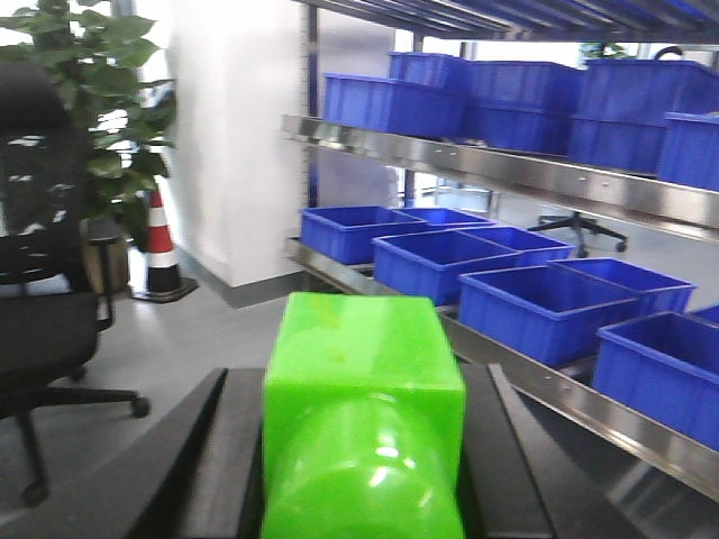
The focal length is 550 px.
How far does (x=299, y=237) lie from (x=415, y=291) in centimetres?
75.9

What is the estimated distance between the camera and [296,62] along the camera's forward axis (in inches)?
90.45

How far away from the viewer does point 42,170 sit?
1691 millimetres

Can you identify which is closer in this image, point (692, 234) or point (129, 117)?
point (692, 234)

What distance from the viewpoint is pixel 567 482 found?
0.258 feet

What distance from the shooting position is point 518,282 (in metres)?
1.807

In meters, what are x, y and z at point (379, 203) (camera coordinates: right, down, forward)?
(0.149, -0.209, 2.766)

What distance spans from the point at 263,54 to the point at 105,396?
1397 mm

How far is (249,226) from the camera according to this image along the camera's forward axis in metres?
2.412

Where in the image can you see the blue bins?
(539, 308)

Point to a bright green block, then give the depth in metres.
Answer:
(362,359), 0.089 metres

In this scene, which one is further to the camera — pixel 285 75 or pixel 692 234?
pixel 285 75

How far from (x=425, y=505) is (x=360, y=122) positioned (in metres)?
1.886

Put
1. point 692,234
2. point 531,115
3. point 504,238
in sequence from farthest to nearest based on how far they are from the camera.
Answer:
point 504,238 > point 531,115 > point 692,234

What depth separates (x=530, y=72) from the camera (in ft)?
6.207

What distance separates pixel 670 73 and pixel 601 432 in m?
0.955

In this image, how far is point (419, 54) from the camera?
2.156 m

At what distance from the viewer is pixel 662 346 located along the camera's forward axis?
153.8 centimetres

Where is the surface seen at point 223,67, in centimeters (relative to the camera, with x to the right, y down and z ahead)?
(-49.4, -69.5, 216.5)
